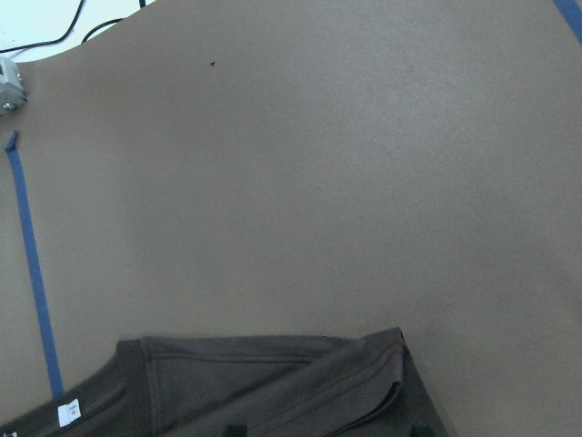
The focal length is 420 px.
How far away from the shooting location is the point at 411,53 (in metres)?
0.269

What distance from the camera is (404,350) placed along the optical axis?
9.29 inches

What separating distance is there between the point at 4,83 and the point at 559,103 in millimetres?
386

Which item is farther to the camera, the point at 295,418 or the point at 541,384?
the point at 295,418

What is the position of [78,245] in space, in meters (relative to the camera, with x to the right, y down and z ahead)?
(-0.159, 0.021, 0.313)

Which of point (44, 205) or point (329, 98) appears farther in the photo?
point (44, 205)

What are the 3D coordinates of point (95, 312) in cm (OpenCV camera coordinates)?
(-14.0, 6.8, 29.8)

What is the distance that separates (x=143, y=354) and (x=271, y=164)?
0.153 metres

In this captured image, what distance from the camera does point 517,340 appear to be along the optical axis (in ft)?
0.727

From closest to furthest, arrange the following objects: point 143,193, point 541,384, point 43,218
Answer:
point 541,384
point 143,193
point 43,218

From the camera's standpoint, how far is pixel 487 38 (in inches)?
10.09

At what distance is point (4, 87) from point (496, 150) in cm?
35.8

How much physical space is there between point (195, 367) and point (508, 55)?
0.889 feet

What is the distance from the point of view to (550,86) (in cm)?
24.1

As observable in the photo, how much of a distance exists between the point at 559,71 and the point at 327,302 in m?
0.190

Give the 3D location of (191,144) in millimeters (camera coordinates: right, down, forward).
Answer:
(-72, -52, 302)

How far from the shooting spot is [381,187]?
0.846 feet

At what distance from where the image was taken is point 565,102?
0.237 m

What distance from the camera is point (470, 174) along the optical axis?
244mm

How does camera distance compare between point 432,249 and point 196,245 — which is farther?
point 196,245

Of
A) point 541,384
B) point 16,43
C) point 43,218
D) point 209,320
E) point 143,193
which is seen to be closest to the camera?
point 541,384

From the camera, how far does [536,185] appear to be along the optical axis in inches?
9.18

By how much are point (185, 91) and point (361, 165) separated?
5.73 inches
